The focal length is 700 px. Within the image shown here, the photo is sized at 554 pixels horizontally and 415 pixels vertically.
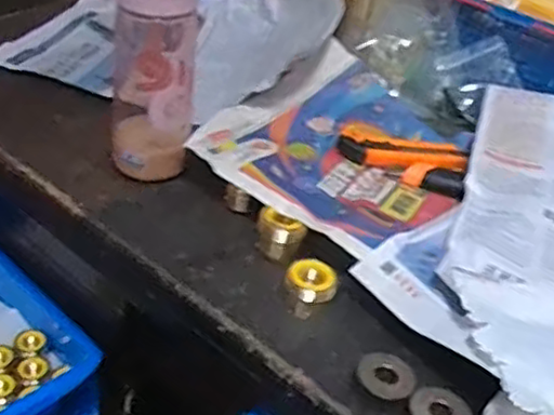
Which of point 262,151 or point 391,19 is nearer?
point 262,151

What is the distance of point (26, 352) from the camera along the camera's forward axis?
0.797 metres

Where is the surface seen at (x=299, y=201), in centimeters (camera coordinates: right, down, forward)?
(1.9, -0.5, 62.1)

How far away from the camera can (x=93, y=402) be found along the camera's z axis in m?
0.788

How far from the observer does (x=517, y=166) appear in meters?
0.658

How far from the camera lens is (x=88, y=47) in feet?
2.835

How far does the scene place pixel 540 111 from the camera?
2.381 ft

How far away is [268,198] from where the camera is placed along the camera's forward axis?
60.9cm

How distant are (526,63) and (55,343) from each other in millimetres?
643

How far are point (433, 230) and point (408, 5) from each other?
0.422 meters

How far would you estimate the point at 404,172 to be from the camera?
26.21 inches

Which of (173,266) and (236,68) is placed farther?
(236,68)

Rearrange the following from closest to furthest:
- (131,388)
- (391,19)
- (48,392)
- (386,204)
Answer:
(386,204) < (48,392) < (131,388) < (391,19)

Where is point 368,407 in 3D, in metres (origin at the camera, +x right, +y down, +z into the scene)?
(0.062, 0.137, 0.490)

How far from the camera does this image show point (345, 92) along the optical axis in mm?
769

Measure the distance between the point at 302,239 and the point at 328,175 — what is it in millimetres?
97

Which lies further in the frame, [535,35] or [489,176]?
[535,35]

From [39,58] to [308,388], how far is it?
0.536 metres

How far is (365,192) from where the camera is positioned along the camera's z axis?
657 mm

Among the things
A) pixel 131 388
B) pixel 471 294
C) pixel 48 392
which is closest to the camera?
pixel 471 294

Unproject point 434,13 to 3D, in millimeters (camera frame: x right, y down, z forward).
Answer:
(190, -237, 881)

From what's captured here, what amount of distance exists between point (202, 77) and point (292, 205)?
0.924 ft

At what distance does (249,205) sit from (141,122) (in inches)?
4.90
